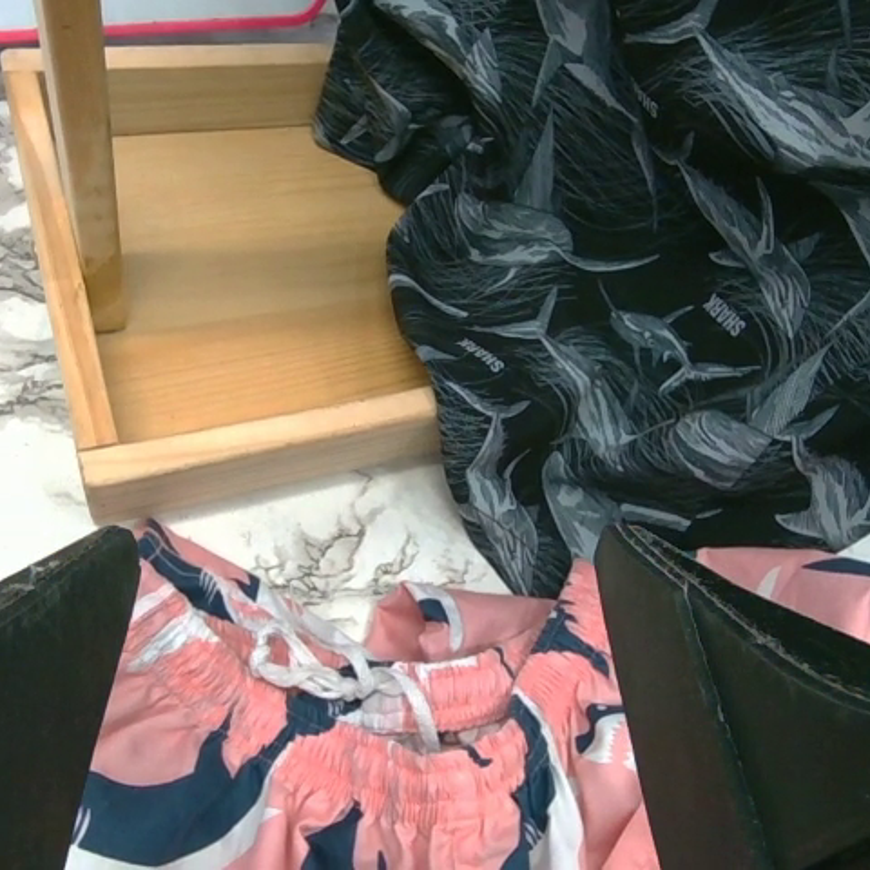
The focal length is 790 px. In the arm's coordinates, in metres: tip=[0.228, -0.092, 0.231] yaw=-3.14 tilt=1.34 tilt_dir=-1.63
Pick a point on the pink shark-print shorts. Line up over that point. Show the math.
Pink shark-print shorts: at (415, 751)
Where the gripper would land: (270, 693)
Offset right in the image: about 0.054 m
Offset up in the image: about -0.022 m
Image right, in the arm's axes = (cos(yaw), sin(yaw)) = (cos(-3.14), sin(-3.14)) = (-1.000, -0.002)
Image up, in the arm's axes = (-sin(yaw), cos(yaw)) = (0.002, -1.000)
Move = offset right * image right + offset up * image up = 0.054 * (-1.000, -0.002) + (-0.022) * (0.002, -1.000) = (-0.054, 0.022) m
New position = tip + move = (0.228, -0.092) + (-0.054, 0.022) = (0.174, -0.070) m
Distance to move = sqrt((-0.054)^2 + 0.022^2) = 0.058 m
Lined up to begin with (within 0.02 m)? 0.058 >= 0.02, so no
